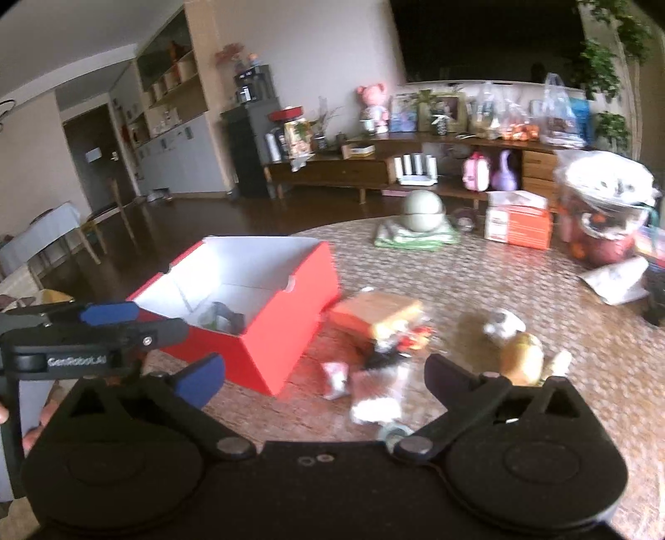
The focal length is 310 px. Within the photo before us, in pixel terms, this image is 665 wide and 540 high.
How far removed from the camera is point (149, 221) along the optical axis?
3231mm

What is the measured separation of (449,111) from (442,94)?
0.115 meters

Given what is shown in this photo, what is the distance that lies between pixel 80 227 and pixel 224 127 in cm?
178.9

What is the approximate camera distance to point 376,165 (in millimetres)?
1867

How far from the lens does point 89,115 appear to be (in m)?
3.482

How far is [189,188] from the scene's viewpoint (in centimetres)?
348.9

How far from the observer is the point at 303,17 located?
1.728m

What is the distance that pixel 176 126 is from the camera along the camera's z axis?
297.9 centimetres

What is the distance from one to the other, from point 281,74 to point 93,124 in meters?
3.961

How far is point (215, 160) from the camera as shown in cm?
284.7

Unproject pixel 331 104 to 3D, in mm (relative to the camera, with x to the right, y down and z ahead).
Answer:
(39, -1385, 2118)

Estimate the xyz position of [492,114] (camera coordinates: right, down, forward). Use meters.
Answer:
(0.871, -0.894, 1.281)

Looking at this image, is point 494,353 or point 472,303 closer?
point 494,353

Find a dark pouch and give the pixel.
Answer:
[225,318]

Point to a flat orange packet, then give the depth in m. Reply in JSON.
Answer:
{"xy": [374, 312], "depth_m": 0.387}

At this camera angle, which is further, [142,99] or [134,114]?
[134,114]

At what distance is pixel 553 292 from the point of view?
392 mm

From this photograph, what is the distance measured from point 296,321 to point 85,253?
12.762 feet

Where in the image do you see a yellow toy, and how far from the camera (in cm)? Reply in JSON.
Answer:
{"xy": [520, 353], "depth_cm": 27.4}

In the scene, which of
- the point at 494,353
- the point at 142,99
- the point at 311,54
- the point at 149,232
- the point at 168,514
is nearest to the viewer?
the point at 168,514

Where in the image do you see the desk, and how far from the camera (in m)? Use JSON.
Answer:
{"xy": [499, 283], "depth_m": 0.443}
